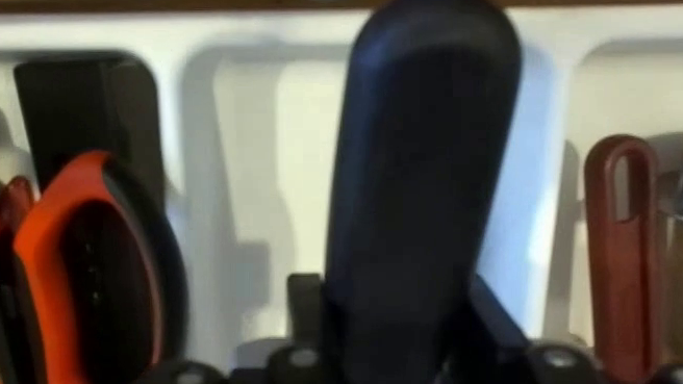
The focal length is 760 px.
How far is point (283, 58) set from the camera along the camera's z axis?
0.220 m

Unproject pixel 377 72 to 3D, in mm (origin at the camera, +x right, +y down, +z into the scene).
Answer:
(5, -18, 121)

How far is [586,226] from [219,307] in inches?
4.19

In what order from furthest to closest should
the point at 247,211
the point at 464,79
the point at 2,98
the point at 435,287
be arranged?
the point at 247,211
the point at 2,98
the point at 435,287
the point at 464,79

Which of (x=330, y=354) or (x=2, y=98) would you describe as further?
(x=2, y=98)

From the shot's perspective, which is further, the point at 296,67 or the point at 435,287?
the point at 296,67

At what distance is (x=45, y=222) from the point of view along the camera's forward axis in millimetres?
174

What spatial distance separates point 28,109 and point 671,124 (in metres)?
0.185

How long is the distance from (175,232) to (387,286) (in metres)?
0.064

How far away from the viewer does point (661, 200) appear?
0.753 ft

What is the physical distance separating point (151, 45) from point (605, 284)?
140 mm

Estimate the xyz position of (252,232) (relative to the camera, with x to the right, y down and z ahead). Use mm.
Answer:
(-27, 12, 231)

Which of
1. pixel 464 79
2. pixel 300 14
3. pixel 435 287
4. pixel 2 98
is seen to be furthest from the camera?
pixel 2 98

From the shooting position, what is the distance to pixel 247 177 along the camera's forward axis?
8.91 inches

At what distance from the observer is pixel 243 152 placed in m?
0.224

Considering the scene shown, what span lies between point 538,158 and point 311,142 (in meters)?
0.065

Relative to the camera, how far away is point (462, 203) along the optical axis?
13.5 centimetres

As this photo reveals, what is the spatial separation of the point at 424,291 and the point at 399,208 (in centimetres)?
2.0

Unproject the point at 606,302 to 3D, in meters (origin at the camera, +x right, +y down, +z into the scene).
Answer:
(0.073, 0.031, 0.224)

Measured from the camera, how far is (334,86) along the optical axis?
22.5cm

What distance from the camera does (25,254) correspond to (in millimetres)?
176

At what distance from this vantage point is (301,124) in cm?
22.6

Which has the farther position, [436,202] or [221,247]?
[221,247]
